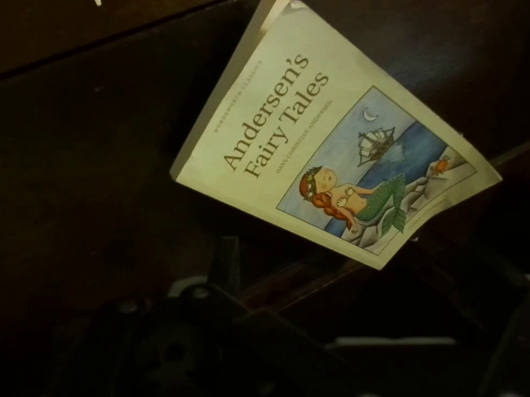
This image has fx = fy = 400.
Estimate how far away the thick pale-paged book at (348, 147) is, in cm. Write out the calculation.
Physical size ≈ 12.3 cm
Opposite edges: (301, 235), (388, 75)
Size in pixels = √((388 − 301)² + (235 − 75)²) = 182 px
Depth = focal length × physical size / size in pixels = 400 × 12.3 / 182 = 27.0 cm
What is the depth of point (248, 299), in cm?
35.9
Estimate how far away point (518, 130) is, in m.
0.426
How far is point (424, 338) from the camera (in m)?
0.347
